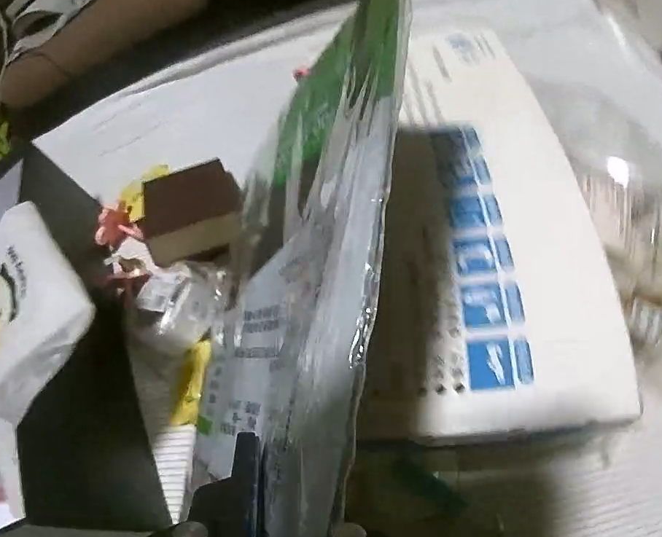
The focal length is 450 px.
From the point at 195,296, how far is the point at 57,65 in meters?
0.993

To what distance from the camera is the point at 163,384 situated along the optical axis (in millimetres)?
293

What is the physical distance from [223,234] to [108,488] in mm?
180

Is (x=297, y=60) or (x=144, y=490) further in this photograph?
(x=297, y=60)

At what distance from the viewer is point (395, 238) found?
0.642 feet

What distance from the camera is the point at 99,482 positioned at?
19.8cm

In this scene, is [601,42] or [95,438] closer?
[95,438]

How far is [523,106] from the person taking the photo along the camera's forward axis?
0.742ft

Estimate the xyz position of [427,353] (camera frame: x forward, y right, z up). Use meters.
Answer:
(0.164, 0.037, -0.031)

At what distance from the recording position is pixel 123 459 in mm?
232

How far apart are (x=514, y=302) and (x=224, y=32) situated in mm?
1032

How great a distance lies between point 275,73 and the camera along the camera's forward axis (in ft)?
1.464

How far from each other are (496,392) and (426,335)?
35 mm

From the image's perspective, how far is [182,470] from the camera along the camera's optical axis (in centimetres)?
25.8

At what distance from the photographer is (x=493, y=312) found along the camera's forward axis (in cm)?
16.7

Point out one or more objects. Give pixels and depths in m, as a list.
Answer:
- white tissue pack [27,309]: 0.189 m
- brown block [195,207]: 0.314 m

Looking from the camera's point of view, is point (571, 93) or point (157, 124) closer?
point (571, 93)

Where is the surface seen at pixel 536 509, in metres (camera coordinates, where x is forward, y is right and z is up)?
(0.196, 0.115, -0.122)
